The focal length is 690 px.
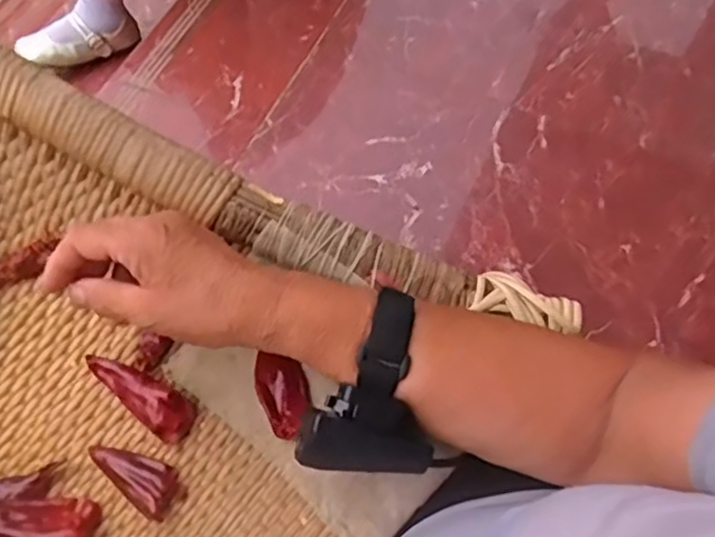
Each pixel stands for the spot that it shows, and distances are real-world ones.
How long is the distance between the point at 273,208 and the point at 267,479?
0.168 meters

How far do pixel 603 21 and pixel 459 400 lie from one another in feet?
3.685

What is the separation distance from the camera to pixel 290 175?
1.097m

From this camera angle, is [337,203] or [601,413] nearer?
[601,413]

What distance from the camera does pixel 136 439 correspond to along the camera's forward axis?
43.9cm

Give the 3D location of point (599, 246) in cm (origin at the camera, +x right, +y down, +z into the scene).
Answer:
(36.2, -3.3, 102.7)

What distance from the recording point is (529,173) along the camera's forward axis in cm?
107.8

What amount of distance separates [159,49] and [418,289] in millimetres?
955

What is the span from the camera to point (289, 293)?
381 mm

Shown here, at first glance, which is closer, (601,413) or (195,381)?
(601,413)

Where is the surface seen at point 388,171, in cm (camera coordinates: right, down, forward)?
(4.9, -15.2, 107.9)

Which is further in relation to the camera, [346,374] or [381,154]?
[381,154]

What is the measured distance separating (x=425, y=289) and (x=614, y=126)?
2.819 feet

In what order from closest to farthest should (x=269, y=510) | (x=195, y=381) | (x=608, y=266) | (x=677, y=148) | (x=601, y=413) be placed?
(x=601, y=413) → (x=269, y=510) → (x=195, y=381) → (x=608, y=266) → (x=677, y=148)

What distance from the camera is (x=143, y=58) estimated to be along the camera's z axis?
1.218m

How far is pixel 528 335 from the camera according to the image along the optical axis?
1.289 ft

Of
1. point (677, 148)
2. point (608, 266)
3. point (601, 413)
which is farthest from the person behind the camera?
point (677, 148)

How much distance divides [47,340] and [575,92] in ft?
3.260

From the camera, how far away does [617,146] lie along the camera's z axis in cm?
113.2

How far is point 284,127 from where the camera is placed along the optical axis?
1125 millimetres

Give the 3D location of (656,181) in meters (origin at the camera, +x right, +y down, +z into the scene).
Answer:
(0.481, -0.140, 1.110)

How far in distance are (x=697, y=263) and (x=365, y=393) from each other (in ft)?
2.700

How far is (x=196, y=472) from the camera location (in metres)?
0.426
